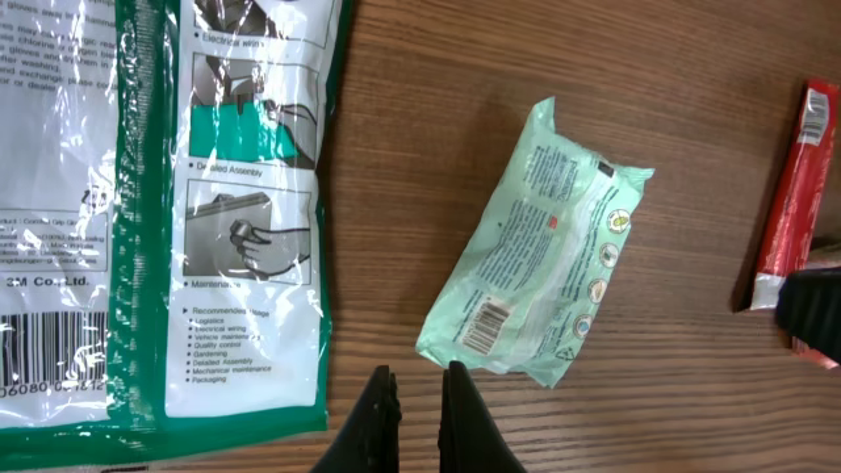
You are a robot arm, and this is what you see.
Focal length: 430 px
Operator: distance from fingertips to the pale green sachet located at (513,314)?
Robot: Something like 11.2 cm.
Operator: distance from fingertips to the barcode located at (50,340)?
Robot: Something like 14.7 cm.
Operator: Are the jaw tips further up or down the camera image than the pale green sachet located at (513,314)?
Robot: The jaw tips are further down in the camera image.
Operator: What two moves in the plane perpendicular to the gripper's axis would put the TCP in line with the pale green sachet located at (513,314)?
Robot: Go 4.3 cm right and 4.8 cm down.
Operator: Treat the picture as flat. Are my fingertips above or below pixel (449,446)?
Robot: The fingertips appear above pixel (449,446) in the picture.
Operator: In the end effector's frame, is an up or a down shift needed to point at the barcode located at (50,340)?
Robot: Go down.
